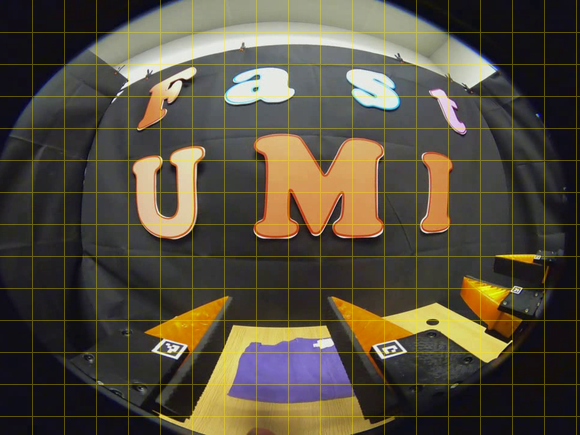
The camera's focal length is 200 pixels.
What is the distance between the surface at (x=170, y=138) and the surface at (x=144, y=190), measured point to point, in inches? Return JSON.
{"result_in": 8.2}
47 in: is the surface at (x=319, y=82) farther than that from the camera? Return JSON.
{"result": false}
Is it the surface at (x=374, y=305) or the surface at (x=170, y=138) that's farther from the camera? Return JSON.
{"result": "surface at (x=374, y=305)"}
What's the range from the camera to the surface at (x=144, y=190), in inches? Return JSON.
{"result_in": 19.3}
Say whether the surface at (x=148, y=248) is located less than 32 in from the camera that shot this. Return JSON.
{"result": true}
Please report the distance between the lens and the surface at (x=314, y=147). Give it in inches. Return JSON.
{"result_in": 19.3}
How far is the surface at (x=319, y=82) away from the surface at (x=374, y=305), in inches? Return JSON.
{"result_in": 35.0}
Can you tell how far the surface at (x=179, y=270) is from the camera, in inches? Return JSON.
{"result_in": 20.8}
